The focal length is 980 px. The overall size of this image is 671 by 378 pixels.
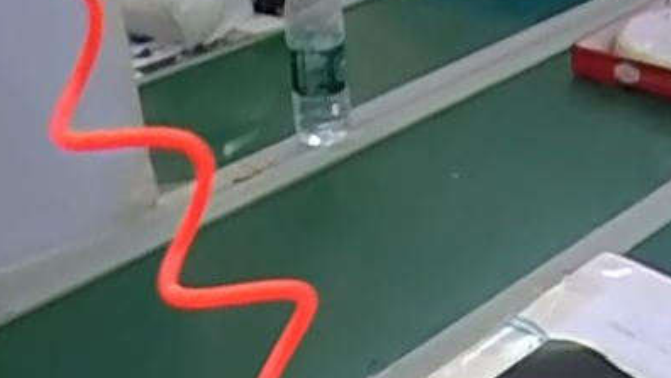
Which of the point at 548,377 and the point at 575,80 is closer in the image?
the point at 548,377

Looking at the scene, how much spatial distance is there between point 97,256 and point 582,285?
19.70 inches

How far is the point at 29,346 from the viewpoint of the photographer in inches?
34.48

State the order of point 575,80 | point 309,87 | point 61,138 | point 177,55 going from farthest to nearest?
1. point 177,55
2. point 575,80
3. point 309,87
4. point 61,138

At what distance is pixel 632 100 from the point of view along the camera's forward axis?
1.247 meters

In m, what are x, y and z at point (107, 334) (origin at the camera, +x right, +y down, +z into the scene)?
(-0.204, 0.130, 0.869)

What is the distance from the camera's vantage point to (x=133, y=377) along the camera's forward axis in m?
0.878

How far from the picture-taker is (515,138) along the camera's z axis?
3.702 feet

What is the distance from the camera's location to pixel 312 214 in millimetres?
1170

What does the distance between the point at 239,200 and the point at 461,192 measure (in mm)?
254

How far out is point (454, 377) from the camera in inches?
30.14

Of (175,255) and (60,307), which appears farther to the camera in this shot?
(60,307)

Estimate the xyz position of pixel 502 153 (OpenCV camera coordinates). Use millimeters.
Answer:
(189, -40, 1124)

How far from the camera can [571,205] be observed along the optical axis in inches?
45.53

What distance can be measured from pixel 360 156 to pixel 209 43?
1.418ft

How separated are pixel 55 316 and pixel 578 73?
2.489ft

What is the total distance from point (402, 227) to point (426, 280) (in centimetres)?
7.6

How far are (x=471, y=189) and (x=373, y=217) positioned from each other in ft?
0.396

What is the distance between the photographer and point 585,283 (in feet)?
2.779

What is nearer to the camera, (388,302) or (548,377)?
(548,377)

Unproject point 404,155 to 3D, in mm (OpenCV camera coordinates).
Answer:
(77, -38, 1110)

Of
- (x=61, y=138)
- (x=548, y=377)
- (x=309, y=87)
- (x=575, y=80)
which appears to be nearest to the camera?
(x=61, y=138)

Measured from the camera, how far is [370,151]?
1.111m
